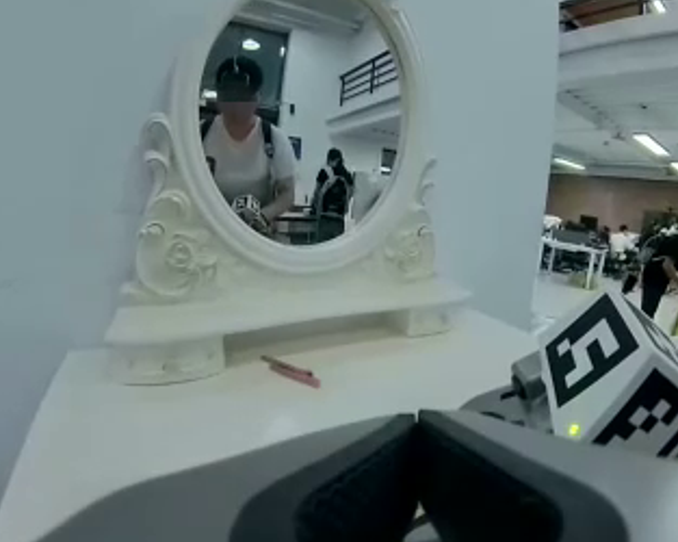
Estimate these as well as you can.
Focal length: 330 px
Input: Quick check: how far is pixel (x=620, y=124) from pixel (x=575, y=278), in metres? Return JSON.
Output: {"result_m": 2.515}
Input: Distance of pixel (x=278, y=1) from the lens, in metres? Return JSON.
Output: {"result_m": 0.554}
Input: Range to pixel (x=501, y=241), in metres? Return JSON.
Output: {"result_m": 0.954}
Input: Give the depth of pixel (x=384, y=74) relative to the camera. Answer in metres. Return JSON.
Output: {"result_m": 0.699}
Input: At what distance from the camera does pixel (x=596, y=441) appear, in metres? Return JSON.
Output: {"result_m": 0.105}
Input: What's the z-distance of pixel (x=575, y=278) from the camera, in metres? Return JSON.
Output: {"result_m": 4.404}
